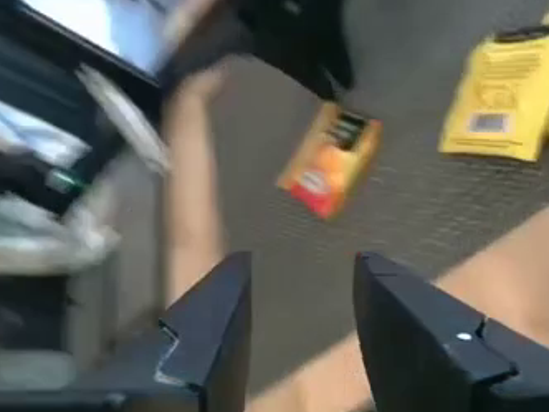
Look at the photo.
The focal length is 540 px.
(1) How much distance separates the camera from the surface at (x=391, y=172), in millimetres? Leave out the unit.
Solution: 348
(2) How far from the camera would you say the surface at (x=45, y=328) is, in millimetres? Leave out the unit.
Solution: 2389
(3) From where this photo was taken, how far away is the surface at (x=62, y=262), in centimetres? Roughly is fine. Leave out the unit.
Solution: 266
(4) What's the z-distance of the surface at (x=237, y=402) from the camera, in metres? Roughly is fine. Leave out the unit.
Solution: 0.09
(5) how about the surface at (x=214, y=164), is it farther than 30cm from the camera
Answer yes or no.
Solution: yes
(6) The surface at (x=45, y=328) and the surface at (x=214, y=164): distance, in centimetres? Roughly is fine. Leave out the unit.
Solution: 218
